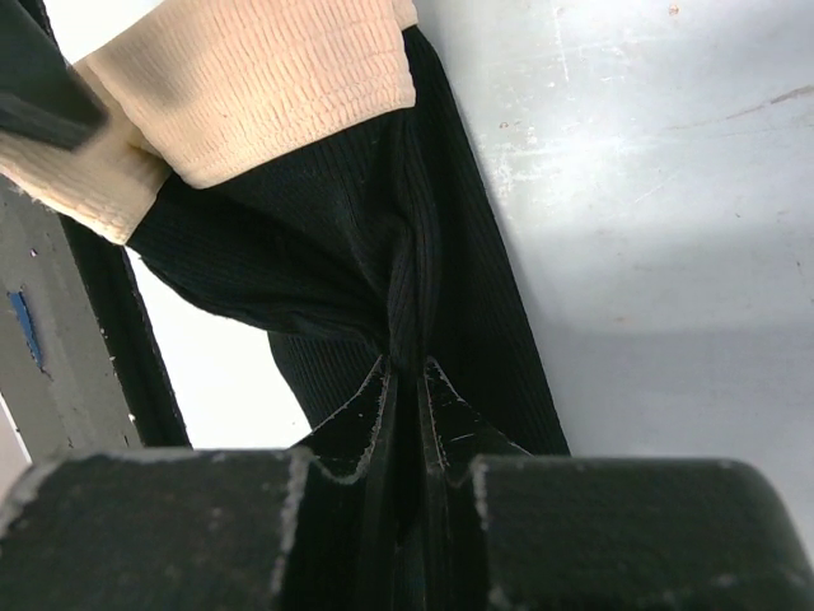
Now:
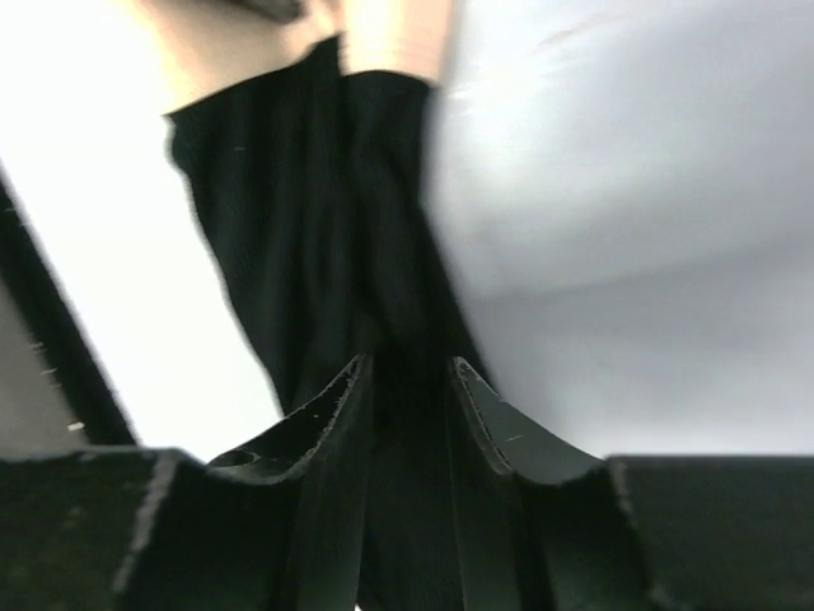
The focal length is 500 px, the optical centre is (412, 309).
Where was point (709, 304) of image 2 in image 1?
out of view
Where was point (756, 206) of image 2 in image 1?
out of view
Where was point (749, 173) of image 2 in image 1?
out of view
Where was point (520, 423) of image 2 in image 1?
on the gripper
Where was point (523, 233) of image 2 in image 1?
[683, 325]
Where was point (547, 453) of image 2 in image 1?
on the gripper
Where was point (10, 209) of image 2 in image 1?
hidden
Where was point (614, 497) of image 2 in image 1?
on the gripper
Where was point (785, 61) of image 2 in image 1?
out of view
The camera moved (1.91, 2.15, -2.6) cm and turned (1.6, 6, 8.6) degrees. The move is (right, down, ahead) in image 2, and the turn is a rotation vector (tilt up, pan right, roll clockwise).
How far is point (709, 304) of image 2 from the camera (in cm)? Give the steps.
Match in image 1: out of view, so can't triangulate
Estimated depth ≈ 14.3 cm
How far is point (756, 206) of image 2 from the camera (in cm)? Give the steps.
Match in image 1: out of view, so can't triangulate
Estimated depth ≈ 13.1 cm
